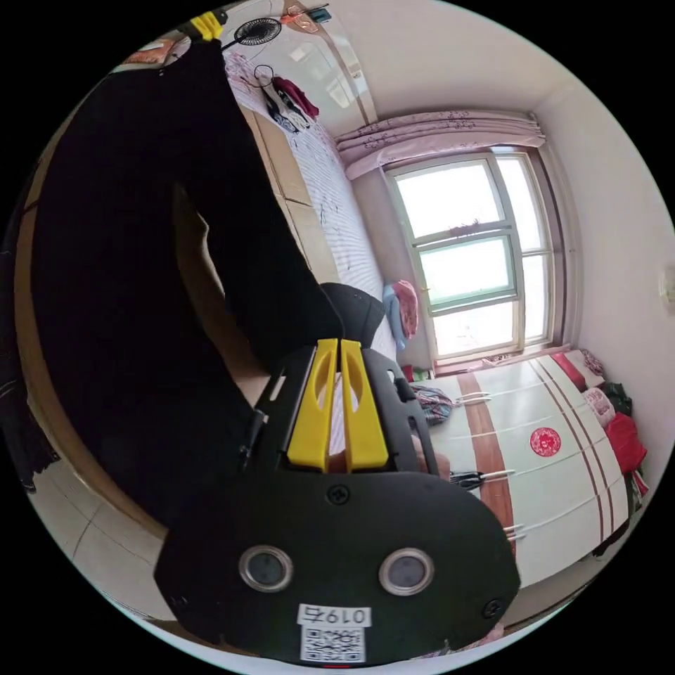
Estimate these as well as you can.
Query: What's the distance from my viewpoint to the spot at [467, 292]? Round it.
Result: ~10 ft
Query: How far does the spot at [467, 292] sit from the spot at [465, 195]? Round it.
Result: ~5 ft
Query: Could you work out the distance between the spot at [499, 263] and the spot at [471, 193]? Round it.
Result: ~4 ft
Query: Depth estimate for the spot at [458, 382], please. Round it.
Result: ~9 ft
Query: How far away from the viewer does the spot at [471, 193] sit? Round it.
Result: ~7 ft
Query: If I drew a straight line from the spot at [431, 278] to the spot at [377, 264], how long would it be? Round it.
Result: ~4 ft
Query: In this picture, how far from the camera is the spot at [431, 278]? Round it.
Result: ~10 ft
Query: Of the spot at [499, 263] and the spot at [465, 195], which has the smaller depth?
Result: The spot at [465, 195]
